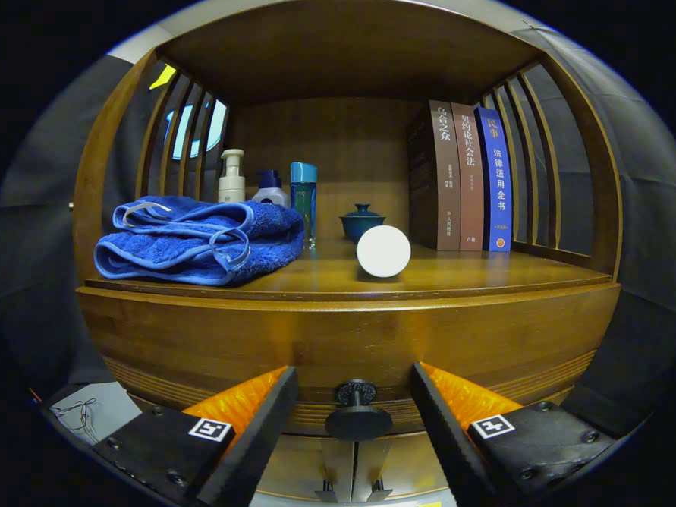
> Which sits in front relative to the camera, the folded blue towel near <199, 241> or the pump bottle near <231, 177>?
folded blue towel
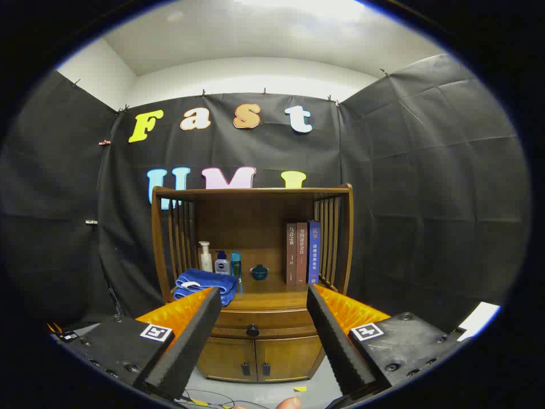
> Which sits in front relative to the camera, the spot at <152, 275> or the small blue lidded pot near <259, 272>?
small blue lidded pot near <259, 272>
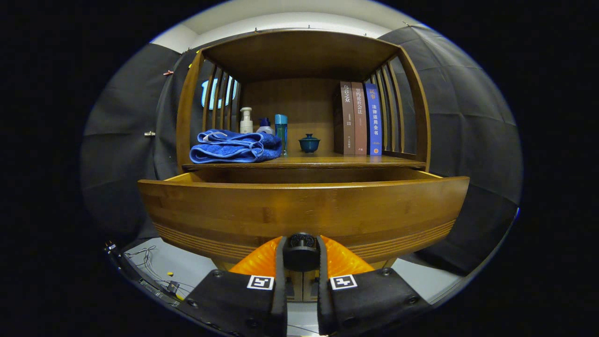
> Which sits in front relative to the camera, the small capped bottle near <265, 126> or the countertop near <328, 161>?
countertop
